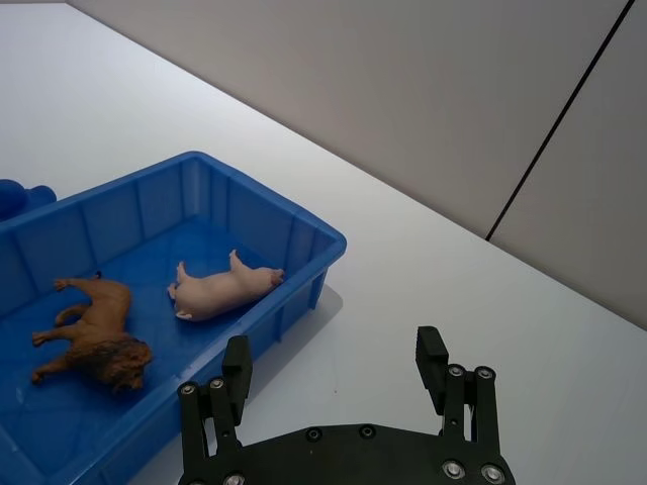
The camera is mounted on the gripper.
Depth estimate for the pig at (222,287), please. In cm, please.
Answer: 31.1 centimetres
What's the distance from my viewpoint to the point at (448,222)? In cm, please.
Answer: 48.7 centimetres
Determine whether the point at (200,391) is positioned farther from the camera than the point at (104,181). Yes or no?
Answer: No
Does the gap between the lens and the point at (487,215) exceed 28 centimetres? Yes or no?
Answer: Yes
